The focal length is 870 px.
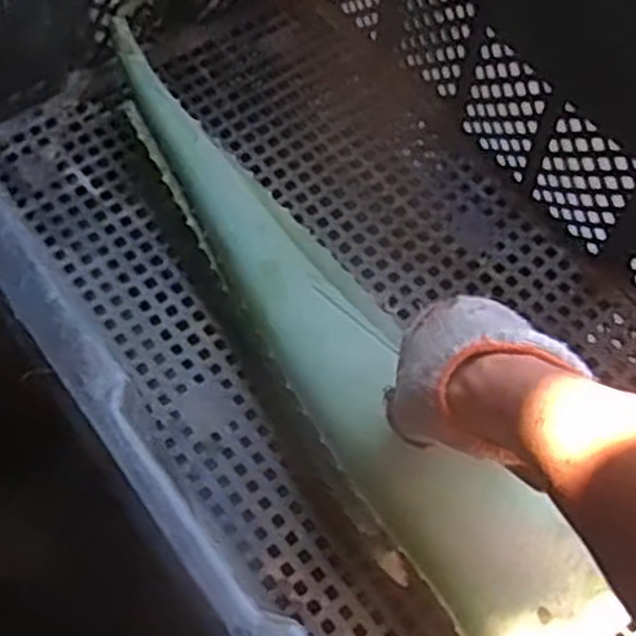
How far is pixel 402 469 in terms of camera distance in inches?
20.01

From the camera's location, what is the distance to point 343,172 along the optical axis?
703mm

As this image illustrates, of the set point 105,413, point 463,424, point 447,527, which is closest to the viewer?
point 105,413

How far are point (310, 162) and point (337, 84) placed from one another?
8.7 cm

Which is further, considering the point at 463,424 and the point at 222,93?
the point at 222,93

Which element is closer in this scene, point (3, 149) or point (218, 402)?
point (218, 402)

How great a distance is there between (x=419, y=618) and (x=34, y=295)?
0.33 metres

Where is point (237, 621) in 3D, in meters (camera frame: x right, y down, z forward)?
(-0.024, 0.092, 0.266)

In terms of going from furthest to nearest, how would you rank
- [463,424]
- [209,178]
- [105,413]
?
[209,178] > [463,424] > [105,413]

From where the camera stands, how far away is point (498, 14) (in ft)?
1.97

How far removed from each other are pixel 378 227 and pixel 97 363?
39.6cm

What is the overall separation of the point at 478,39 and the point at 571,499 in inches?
17.04

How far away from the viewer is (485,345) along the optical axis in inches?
14.89

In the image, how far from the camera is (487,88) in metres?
0.65

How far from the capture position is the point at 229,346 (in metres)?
0.62

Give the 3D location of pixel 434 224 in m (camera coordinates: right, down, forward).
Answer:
(0.091, -0.073, 0.672)

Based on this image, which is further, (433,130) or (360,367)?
(433,130)

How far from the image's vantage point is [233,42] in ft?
2.50

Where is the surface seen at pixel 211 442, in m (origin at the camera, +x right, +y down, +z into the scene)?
(-0.071, 0.083, 0.585)

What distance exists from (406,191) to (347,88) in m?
0.12

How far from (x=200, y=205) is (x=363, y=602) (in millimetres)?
295

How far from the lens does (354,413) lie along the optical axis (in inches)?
21.09

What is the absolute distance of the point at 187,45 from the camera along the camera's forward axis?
29.60 inches
